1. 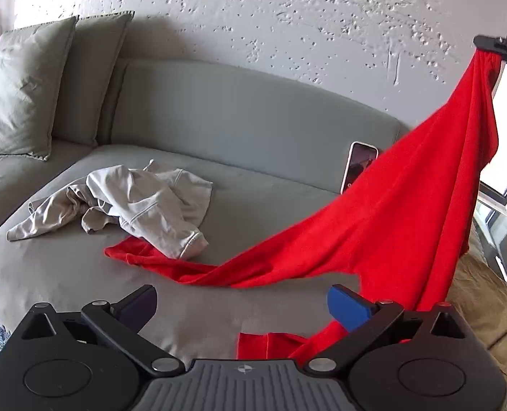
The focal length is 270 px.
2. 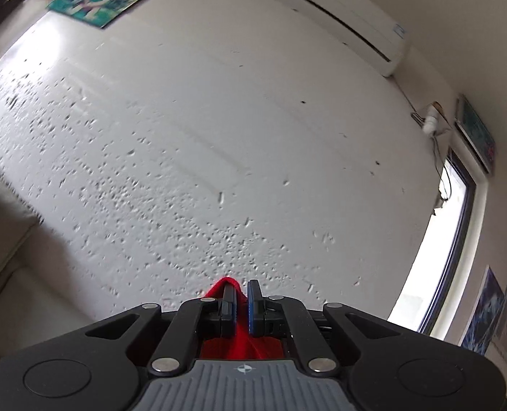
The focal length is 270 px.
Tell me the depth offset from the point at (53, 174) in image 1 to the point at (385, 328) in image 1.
Estimated -52.0 centimetres.
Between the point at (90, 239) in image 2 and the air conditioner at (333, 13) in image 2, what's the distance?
Straight line: 140.1 centimetres.
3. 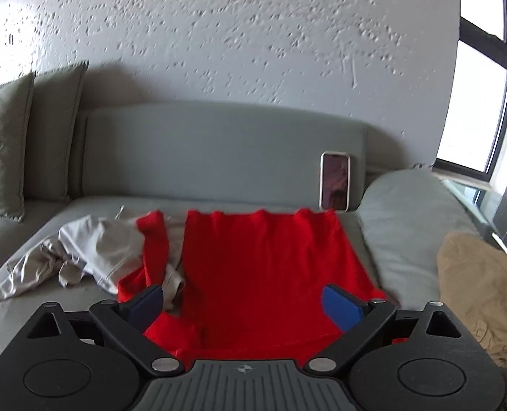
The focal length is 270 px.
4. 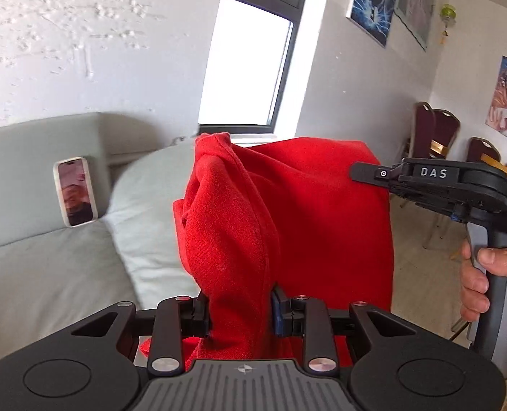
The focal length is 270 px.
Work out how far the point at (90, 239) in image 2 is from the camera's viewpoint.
I'd say 73.1 centimetres.
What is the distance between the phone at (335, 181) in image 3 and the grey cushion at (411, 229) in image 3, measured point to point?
Around 25.3 centimetres.
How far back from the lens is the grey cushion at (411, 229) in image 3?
It's about 54.4 centimetres away.
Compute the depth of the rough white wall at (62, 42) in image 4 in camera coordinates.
That's 46.1 centimetres.
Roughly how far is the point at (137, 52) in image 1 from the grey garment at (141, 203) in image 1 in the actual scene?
~69.8 centimetres
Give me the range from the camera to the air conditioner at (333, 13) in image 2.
It's about 100.6 centimetres away.
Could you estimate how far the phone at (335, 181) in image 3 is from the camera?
The phone at (335, 181) in image 3 sits about 71.6 centimetres away.
